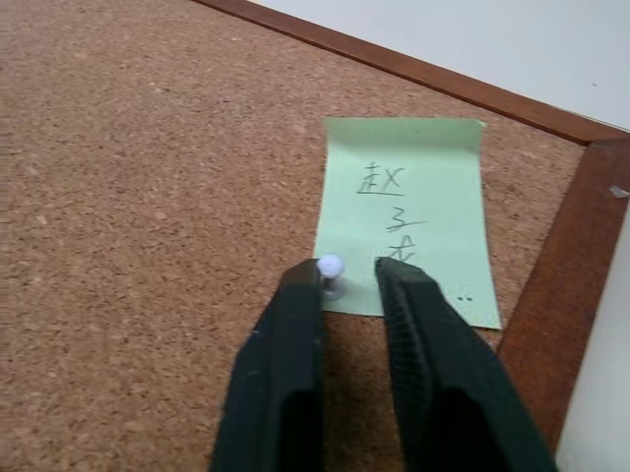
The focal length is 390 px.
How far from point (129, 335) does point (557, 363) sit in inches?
4.09

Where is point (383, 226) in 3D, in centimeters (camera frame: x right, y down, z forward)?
(2.3, -0.3, 11.9)

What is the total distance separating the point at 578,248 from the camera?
0.374 feet

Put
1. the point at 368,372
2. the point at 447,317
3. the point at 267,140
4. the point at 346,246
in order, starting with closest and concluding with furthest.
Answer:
the point at 447,317 < the point at 368,372 < the point at 346,246 < the point at 267,140

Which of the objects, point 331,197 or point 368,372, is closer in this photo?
point 368,372

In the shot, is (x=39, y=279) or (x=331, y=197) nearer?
(x=39, y=279)

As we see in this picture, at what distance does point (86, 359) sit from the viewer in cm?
9.0

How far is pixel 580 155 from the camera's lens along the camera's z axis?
0.478 ft

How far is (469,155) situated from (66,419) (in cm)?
14.2

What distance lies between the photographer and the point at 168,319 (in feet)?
0.32

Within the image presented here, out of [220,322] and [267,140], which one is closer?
[220,322]

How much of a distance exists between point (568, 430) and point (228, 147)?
0.435 ft

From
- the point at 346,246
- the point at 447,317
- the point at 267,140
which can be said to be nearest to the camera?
the point at 447,317

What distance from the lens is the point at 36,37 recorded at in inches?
7.62

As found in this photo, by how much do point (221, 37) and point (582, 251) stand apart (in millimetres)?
187

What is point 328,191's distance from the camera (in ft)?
0.42

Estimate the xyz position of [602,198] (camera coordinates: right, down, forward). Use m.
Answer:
(0.099, -0.013, 0.128)

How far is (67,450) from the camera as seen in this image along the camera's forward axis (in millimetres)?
78

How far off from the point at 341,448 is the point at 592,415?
68mm

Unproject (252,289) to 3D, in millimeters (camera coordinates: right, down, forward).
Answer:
(-15, 14, 104)

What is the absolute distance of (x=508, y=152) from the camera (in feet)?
0.47

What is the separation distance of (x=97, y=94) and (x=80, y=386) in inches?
4.98

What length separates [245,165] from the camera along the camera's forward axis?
13.5cm
